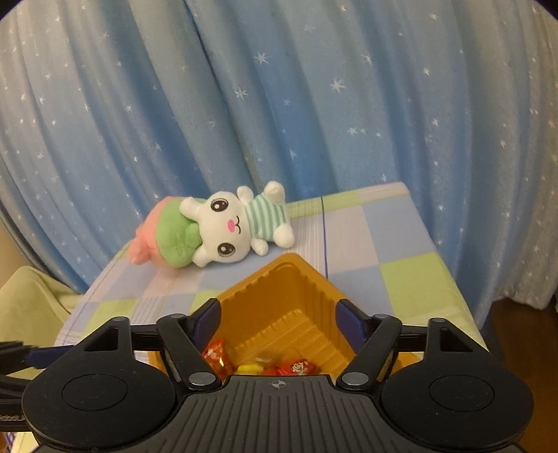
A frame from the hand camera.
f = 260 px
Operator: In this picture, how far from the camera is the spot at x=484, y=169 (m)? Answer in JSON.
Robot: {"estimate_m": 0.49}
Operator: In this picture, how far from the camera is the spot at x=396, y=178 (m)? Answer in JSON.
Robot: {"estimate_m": 0.53}
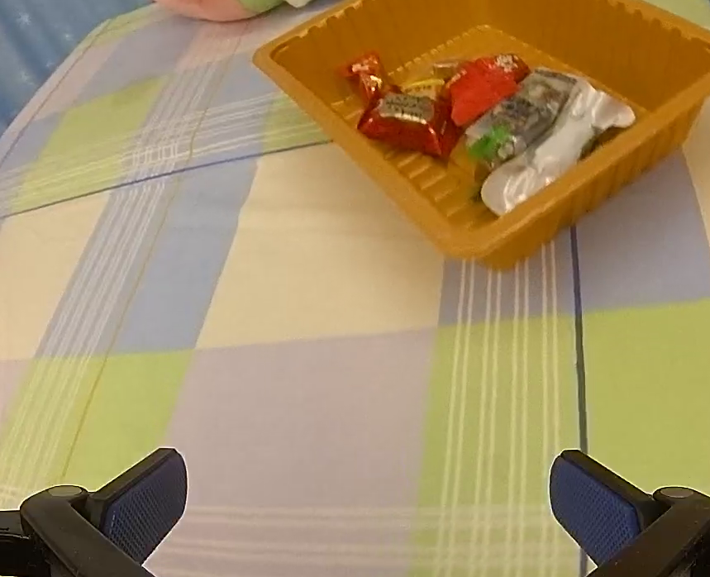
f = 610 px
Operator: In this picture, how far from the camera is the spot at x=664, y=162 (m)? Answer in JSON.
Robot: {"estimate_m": 0.34}
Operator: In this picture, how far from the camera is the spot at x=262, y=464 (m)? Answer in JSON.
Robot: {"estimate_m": 0.30}
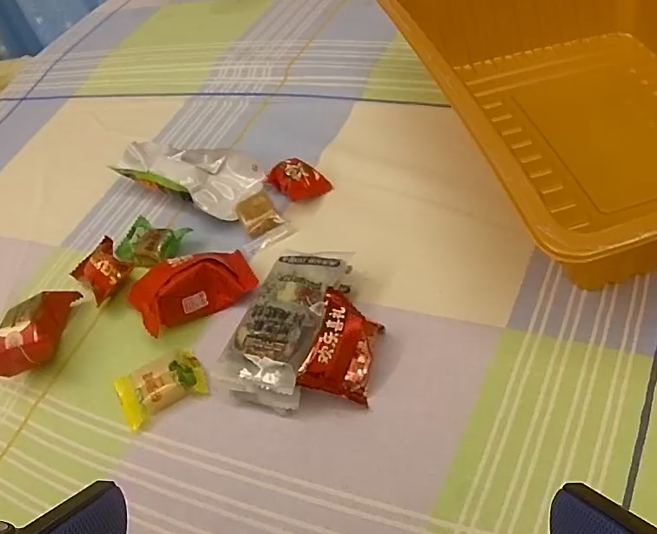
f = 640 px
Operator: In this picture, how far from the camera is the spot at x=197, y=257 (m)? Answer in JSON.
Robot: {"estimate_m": 0.34}
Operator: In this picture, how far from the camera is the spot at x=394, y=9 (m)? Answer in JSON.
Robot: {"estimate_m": 0.40}
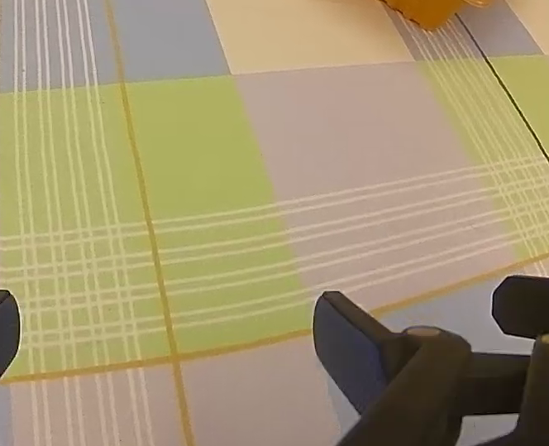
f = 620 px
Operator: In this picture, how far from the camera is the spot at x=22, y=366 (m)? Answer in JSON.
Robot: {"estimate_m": 0.26}
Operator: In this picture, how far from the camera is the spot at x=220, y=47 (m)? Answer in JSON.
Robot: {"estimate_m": 0.40}
